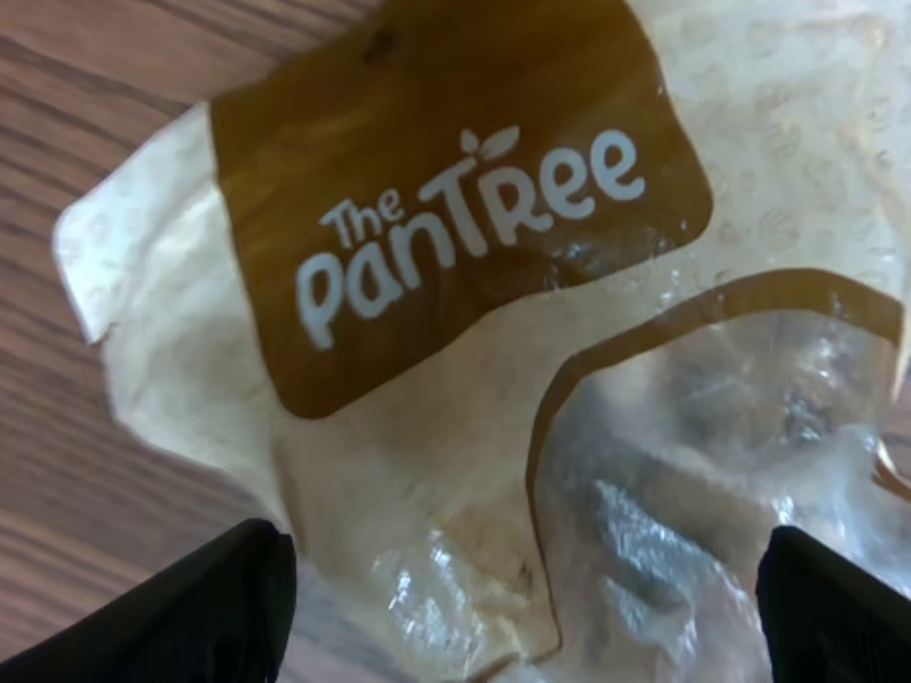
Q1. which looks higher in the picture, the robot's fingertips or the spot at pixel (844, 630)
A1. The robot's fingertips

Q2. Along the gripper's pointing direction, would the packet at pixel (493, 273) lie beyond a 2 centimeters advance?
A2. No

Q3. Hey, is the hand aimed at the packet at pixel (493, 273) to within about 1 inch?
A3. No

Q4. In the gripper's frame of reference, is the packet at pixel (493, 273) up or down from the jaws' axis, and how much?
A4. 4.2 centimeters up

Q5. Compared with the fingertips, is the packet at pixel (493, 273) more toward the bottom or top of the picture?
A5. Top

